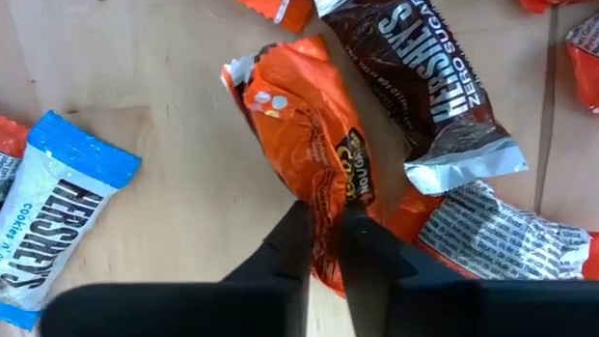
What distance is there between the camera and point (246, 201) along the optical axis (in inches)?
4.58

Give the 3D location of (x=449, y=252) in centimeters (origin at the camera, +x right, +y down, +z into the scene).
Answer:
(4.4, 2.4, 9.1)

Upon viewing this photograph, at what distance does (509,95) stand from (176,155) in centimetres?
11.4

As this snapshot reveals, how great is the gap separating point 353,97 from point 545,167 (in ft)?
0.22

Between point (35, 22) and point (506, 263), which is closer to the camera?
point (506, 263)

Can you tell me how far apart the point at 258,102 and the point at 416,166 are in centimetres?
4.7

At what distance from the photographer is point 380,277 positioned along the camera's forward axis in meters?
0.06

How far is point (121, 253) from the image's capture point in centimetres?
12.7

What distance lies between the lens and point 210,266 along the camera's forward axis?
125mm

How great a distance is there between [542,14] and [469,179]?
55mm

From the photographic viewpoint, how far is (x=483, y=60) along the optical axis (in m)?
0.10

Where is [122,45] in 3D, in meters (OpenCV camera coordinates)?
(-0.060, -0.042, 0.106)

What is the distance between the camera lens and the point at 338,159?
0.296 feet

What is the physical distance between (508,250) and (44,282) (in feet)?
0.54

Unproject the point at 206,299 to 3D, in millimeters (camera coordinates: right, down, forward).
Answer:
(-10, 15, 35)

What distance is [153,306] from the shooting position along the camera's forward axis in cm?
3.5

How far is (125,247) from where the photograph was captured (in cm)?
12.6

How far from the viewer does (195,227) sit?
0.12 m

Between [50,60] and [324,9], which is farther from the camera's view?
[50,60]

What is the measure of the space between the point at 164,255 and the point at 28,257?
0.05m

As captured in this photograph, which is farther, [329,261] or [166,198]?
[166,198]
